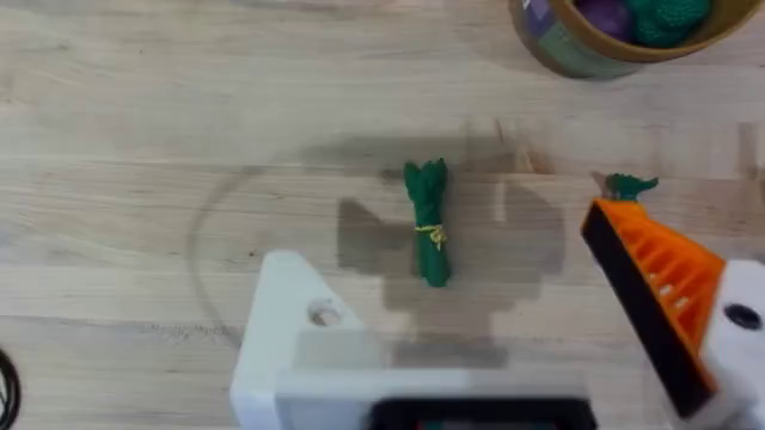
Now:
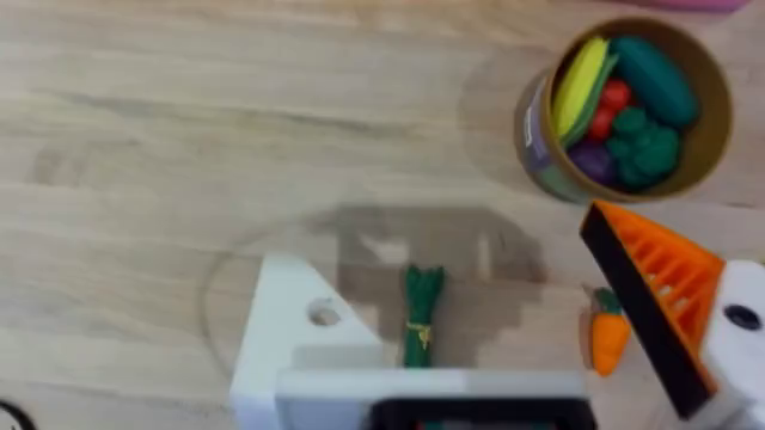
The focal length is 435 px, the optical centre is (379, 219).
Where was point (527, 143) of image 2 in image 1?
[525, 4]
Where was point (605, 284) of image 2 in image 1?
[618, 171]
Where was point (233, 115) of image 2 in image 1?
[177, 4]
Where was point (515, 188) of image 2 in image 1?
[513, 66]
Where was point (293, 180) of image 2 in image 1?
[254, 77]
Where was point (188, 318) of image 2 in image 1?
[154, 240]
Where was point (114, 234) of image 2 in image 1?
[60, 154]
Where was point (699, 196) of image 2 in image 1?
[732, 59]
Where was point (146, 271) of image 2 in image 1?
[101, 193]
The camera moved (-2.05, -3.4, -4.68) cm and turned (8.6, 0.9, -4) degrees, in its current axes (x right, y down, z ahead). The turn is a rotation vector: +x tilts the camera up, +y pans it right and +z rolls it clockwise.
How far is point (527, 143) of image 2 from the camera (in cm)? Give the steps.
In image 1: (525, 4)
Lens distortion: small
Without the rotation = (525, 4) rotated by (-8.6, -0.9, 4) degrees = (521, 91)
Parallax in y = 91 − 143 = -52 px
Pixels from centre = 91 − 219 = -128 px
Depth = (focal length × move down − pixels from centre × move ahead) ÷ parallax = (435 × (-3.4) − (-128) × (-4.68)) ÷ (-52) = (-1479 − 599.04) ÷ (-52) = -2078.04 ÷ (-52) = 40.0 cm
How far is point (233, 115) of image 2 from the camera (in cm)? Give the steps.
In image 1: (177, 4)
Lens distortion: small
Without the rotation = (177, 4) rotated by (-8.6, -0.9, 4) degrees = (194, 66)
Parallax in y = 66 − 115 = -49 px
Pixels from centre = 66 − 219 = -153 px
Depth = (focal length × move down − pixels from centre × move ahead) ÷ parallax = (435 × (-3.4) − (-153) × (-4.68)) ÷ (-49) = (-1479 − 716.04) ÷ (-49) = -2195.04 ÷ (-49) = 44.8 cm
